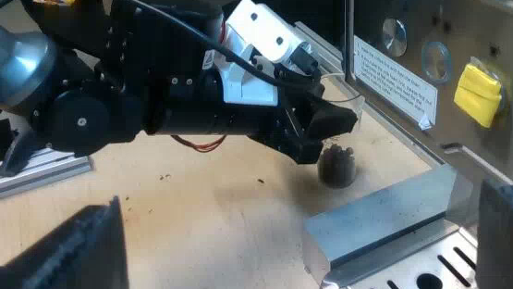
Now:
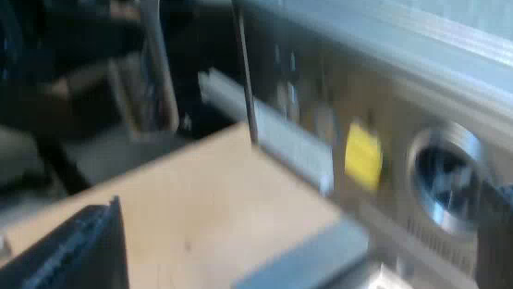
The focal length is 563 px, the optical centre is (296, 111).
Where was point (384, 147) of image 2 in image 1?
[504, 89]
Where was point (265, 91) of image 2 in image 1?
[368, 28]
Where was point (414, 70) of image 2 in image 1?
out of view
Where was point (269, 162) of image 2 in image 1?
hidden
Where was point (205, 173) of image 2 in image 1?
hidden
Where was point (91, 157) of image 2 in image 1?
hidden
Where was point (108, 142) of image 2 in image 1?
hidden
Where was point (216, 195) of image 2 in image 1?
hidden
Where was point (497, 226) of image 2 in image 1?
on the gripper
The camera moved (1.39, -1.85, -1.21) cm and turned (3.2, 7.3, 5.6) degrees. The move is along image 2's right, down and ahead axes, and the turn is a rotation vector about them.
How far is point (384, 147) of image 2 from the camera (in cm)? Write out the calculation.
In image 1: (504, 89)
Lens distortion: small
Corrected for the turn = (504, 89) rotated by (-3.2, -7.3, -5.6) degrees = (424, 105)
Disparity in y = 105 - 147 = -42 px
Pixels from centre = 105 - 111 = -6 px
Depth = (focal length * move down - pixels from centre * move ahead) / disparity = (563 * (-1.85) - (-6) * (-1.21)) / (-42) = (-1041.55 - 7.26) / (-42) = -1048.81 / (-42) = 25.0 cm
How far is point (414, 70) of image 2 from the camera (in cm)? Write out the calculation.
In image 1: out of view, so can't triangulate
Depth by eye ~ 22.1 cm
